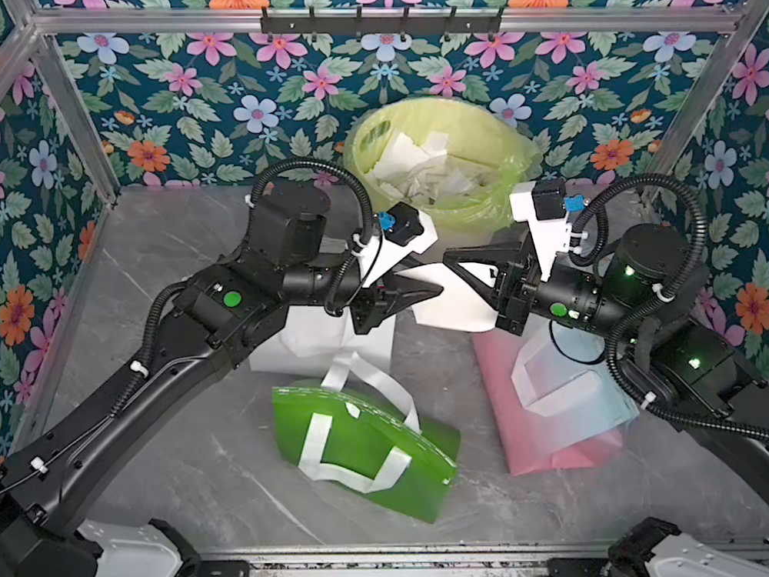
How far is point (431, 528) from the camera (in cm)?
80.7
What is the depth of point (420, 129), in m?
0.991
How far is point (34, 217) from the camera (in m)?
1.011
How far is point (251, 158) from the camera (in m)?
1.198
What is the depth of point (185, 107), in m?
1.106
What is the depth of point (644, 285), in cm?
47.4
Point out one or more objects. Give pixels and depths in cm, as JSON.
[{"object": "green white paper bag", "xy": [358, 429], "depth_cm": 69.0}, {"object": "shredded paper scraps in bin", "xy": [428, 173], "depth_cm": 102.3}]
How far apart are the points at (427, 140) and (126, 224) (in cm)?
64.0
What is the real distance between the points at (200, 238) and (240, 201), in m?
0.124
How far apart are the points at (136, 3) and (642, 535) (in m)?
1.066
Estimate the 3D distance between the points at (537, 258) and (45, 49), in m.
0.897
